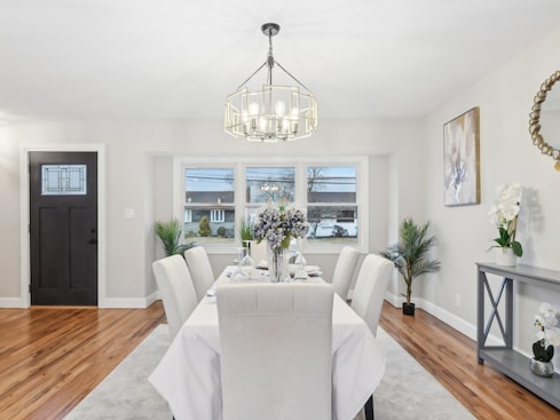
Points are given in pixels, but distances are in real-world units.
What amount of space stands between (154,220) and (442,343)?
3953 millimetres

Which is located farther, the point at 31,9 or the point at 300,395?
the point at 31,9

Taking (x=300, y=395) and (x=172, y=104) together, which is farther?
(x=172, y=104)

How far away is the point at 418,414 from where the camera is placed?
2.42 metres

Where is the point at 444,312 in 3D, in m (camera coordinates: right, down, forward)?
(1.85, 1.16, 4.57)

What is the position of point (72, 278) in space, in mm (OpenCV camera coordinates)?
(-2746, 909, 5236)

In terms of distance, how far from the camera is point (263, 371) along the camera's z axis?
64.0 inches

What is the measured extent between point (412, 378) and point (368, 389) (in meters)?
1.34

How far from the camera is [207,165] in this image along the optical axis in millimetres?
5908

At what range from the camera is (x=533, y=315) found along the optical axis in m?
3.12

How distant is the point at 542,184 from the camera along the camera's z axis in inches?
119

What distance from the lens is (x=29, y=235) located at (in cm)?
521

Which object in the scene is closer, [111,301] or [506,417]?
[506,417]

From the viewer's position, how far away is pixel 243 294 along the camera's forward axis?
1.57m

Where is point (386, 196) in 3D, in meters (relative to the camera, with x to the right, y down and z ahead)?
(1.51, -0.19, 5.79)

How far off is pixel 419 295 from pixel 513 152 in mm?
2501

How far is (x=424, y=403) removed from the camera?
2.56m

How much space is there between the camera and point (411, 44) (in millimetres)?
3055

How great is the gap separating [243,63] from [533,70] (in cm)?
226

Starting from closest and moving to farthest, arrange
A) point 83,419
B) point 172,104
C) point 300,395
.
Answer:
1. point 300,395
2. point 83,419
3. point 172,104

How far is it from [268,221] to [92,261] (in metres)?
3.74

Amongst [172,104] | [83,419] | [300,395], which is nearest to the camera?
[300,395]

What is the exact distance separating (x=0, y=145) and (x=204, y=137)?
2.71 metres
